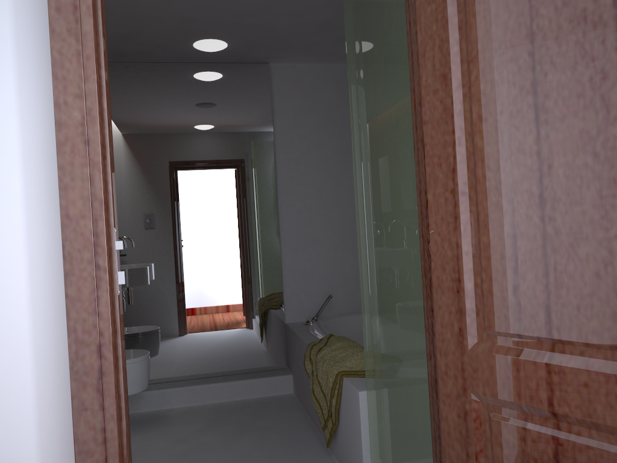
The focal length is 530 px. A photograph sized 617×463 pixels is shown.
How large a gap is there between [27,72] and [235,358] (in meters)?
2.94

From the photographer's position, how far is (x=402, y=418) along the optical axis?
1831mm

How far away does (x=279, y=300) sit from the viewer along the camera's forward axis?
3.81 meters

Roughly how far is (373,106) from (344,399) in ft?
4.12

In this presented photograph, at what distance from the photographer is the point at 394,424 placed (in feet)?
6.25

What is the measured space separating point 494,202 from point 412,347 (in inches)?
30.7

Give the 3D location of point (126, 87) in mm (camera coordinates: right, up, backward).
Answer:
(-1231, 973, -3620)

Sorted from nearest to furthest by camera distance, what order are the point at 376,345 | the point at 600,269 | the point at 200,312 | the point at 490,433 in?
the point at 600,269
the point at 490,433
the point at 376,345
the point at 200,312

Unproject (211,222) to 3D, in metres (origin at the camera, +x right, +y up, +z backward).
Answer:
(-0.67, 0.07, -3.72)

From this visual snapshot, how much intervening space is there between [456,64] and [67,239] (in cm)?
86

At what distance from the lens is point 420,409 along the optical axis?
167 centimetres

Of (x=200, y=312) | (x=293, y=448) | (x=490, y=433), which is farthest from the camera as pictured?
(x=200, y=312)

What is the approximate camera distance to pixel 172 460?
2656 millimetres

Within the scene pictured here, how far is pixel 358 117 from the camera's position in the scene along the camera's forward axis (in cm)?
210

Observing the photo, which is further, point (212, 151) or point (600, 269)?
point (212, 151)

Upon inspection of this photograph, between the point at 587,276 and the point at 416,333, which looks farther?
the point at 416,333

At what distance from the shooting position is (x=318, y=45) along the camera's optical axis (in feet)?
11.6

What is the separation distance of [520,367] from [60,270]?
923 mm

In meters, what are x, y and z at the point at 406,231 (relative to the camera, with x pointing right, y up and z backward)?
(0.31, 0.00, -1.70)

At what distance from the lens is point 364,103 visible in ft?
6.65

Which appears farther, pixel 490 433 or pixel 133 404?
pixel 133 404

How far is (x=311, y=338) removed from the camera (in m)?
3.23

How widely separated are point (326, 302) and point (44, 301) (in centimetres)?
270
